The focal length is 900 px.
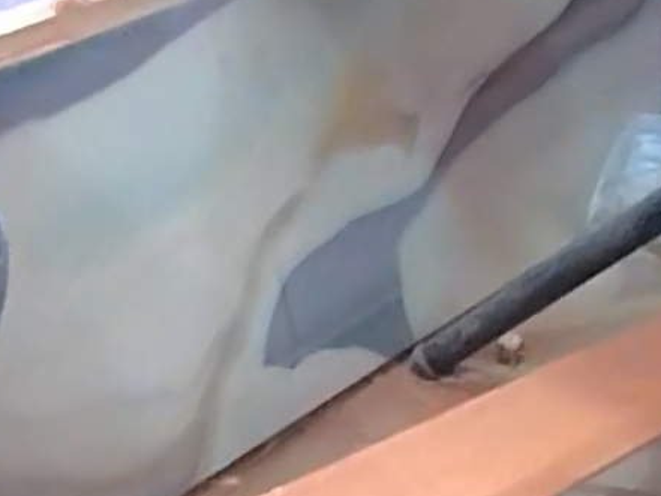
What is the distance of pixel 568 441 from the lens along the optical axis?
52.2 centimetres

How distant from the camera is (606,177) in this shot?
2.879ft

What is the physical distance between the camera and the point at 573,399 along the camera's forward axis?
574mm

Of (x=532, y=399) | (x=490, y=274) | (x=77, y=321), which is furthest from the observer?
(x=490, y=274)

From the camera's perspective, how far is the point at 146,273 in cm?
66.7

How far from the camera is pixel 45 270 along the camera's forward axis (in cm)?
62.2

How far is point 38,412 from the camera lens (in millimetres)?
644

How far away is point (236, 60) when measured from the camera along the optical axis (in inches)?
25.41

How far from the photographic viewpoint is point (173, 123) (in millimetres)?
644

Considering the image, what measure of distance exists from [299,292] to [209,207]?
112mm

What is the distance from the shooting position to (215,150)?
669mm

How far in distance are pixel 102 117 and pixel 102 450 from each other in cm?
24.8

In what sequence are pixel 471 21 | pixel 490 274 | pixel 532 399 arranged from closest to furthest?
pixel 532 399 < pixel 471 21 < pixel 490 274

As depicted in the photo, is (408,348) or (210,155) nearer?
(210,155)

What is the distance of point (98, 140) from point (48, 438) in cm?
21.8

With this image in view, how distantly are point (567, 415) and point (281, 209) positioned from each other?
0.274 metres

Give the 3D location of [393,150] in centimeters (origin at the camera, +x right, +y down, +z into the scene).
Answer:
(5.1, -8.0, 73.9)

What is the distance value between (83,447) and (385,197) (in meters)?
0.307

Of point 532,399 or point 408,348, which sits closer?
point 532,399

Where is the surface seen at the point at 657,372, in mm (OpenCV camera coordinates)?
(215, 82, 603)

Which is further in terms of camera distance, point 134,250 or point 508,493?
point 134,250

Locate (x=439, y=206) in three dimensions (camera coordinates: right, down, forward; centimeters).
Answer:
(9.6, -3.7, 79.9)

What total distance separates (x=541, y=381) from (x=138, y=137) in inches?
12.68
